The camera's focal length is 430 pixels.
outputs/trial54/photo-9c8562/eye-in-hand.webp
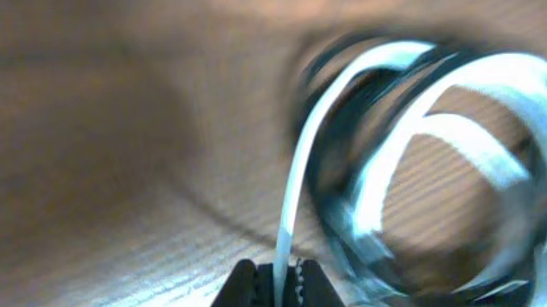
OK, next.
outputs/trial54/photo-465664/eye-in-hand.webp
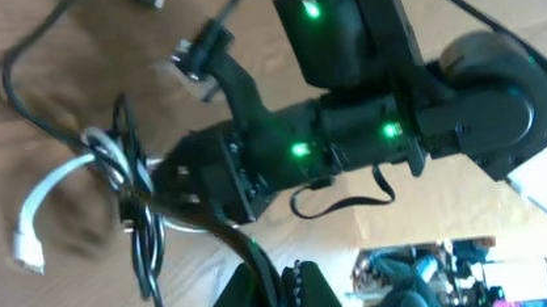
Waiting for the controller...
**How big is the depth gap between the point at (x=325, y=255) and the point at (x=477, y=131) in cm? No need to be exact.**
by 56 centimeters

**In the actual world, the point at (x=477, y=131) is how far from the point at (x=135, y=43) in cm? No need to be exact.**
The distance is about 32 centimeters.

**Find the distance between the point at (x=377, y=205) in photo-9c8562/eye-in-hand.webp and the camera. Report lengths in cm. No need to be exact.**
About 15 centimeters from the camera.

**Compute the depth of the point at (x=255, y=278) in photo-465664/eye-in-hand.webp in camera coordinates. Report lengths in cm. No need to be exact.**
I'd estimate 8 centimeters.

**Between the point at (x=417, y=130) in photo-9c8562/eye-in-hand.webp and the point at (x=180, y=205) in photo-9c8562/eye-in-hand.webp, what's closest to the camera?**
The point at (x=180, y=205) in photo-9c8562/eye-in-hand.webp is the nearer one.

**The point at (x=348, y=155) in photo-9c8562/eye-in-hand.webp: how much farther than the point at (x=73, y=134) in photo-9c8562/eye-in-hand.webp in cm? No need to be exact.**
About 3 centimeters.

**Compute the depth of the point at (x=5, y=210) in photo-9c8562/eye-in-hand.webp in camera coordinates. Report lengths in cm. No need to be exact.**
11 centimeters from the camera.

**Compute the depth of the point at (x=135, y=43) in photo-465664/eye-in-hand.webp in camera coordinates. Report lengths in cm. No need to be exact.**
It's about 41 centimeters away.

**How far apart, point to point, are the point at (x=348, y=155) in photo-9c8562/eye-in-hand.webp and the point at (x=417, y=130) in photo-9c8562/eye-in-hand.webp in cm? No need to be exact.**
I'd say 3 centimeters.

